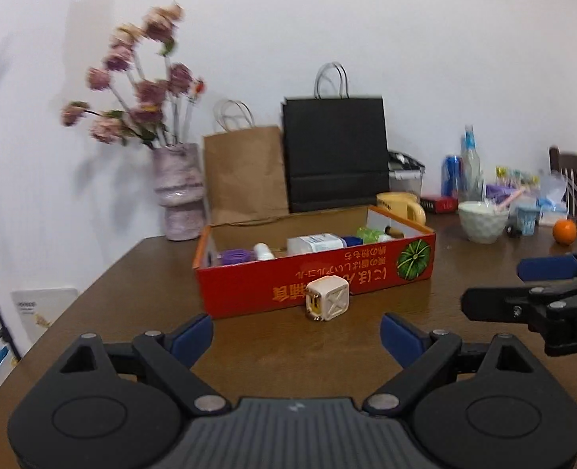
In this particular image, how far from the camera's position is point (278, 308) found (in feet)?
1.173

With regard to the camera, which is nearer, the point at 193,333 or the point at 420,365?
the point at 420,365

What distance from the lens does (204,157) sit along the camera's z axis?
74.2 centimetres

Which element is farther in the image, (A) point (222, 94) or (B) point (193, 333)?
(A) point (222, 94)

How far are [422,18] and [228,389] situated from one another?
1.061 meters

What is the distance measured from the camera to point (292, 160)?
0.687m

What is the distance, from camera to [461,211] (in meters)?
0.530

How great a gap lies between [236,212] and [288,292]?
430mm

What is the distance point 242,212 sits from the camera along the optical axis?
2.427 ft

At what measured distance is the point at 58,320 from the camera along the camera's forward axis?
34.6cm

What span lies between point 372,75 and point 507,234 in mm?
560

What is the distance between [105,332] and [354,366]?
31.1cm

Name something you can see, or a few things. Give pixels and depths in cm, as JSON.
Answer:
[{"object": "brown wooden table", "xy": [140, 280], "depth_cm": 48.4}, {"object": "red cardboard box", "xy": [259, 284], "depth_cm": 34.2}]

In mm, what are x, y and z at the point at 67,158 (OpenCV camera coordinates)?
(-695, -245, 716)

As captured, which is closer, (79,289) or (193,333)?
(193,333)

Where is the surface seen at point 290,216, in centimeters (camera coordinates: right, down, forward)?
(0.3, -3.4, 56.2)

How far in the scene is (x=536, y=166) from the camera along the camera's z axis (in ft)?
2.787

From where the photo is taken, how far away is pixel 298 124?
0.668 meters
